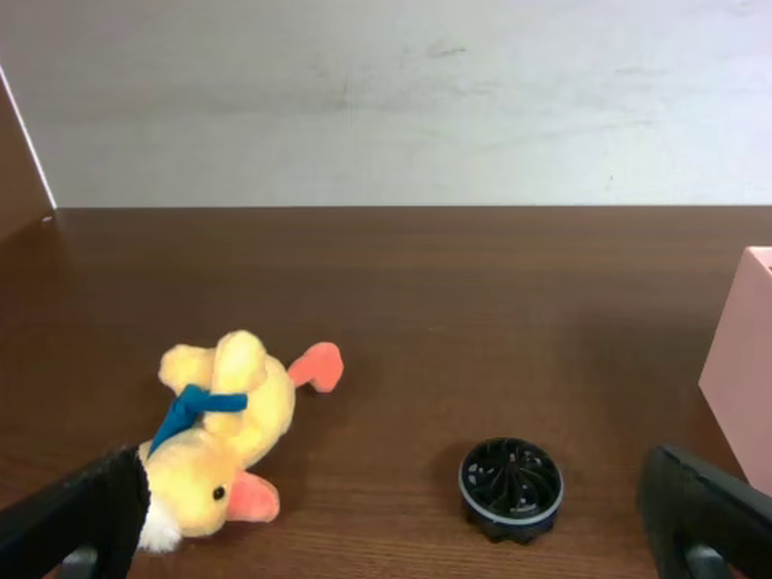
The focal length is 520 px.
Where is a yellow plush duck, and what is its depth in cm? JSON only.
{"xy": [230, 383], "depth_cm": 27.6}
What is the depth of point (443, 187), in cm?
61.5
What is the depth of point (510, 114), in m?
0.563
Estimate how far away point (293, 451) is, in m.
0.318
